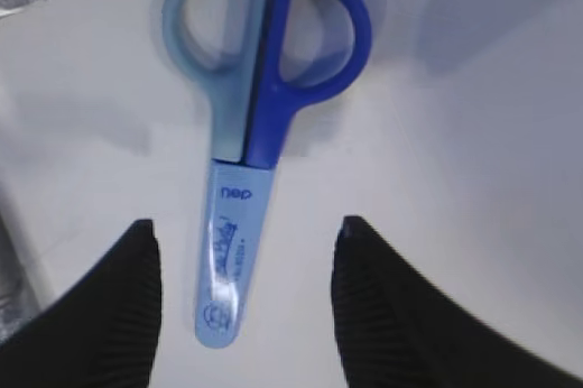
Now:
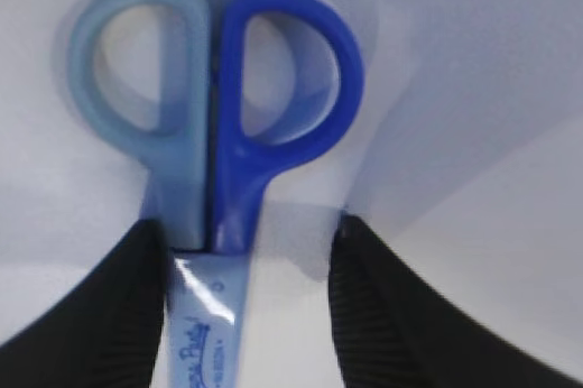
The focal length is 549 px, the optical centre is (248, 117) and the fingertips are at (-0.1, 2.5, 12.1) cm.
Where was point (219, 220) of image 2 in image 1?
[254, 140]
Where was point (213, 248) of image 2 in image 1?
[247, 162]
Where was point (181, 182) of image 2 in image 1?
[230, 109]
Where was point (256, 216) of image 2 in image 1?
[282, 140]
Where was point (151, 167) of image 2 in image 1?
[211, 98]
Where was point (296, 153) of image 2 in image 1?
[316, 93]
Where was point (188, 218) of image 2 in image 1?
[232, 137]
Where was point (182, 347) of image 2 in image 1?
[214, 240]
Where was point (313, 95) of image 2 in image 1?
[334, 54]
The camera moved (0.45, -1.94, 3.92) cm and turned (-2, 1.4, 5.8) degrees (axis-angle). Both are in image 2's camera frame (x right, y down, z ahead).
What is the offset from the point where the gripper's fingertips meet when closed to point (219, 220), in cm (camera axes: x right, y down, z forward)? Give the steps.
In image 1: (254, 140)
Lens distortion: small
Corrected for the turn = (254, 140) rotated by (2, -1.4, -5.8) degrees = (242, 121)
Disparity in y = 121 - 220 = -99 px
Pixels from centre = 121 - 117 = 4 px
Depth = (focal length * move down - pixels from centre * move ahead) / disparity = (549 * (-1.94) - 4 * 3.92) / (-99) = (-1065.06 - 15.68) / (-99) = -1080.74 / (-99) = 10.9 cm
Right of the camera = (x - centre x) * depth / focal length = (219 - 248) * 10.9 / 549 = -0.6 cm
Down from the camera = (y - centre y) * depth / focal length = (220 - 117) * 10.9 / 549 = 2.0 cm
From the fingertips = (right, down, depth) - fingertips = (-0.6, 2.0, 10.9) - (-0.1, 2.5, 12.1) = (-0.5, -0.5, -1.2) cm
Would the fingertips close on that exact spot? yes
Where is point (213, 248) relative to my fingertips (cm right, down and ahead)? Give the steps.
In image 1: (247, 162)
Lens distortion: small
Corrected for the turn = (247, 162) rotated by (2, -1.4, -5.8) degrees = (237, 143)
Disparity in y = 143 - 248 = -105 px
Pixels from centre = 143 - 117 = 26 px
Depth = (focal length * move down - pixels from centre * move ahead) / disparity = (549 * (-1.94) - 26 * 3.92) / (-105) = (-1065.06 - 101.92) / (-105) = -1166.98 / (-105) = 11.1 cm
Right of the camera = (x - centre x) * depth / focal length = (213 - 248) * 11.1 / 549 = -0.7 cm
Down from the camera = (y - centre y) * depth / focal length = (248 - 117) * 11.1 / 549 = 2.6 cm
From the fingertips = (right, down, depth) - fingertips = (-0.7, 2.6, 11.1) - (-0.1, 2.5, 12.1) = (-0.6, 0.1, -1.0) cm
Would the fingertips close on that exact spot? yes
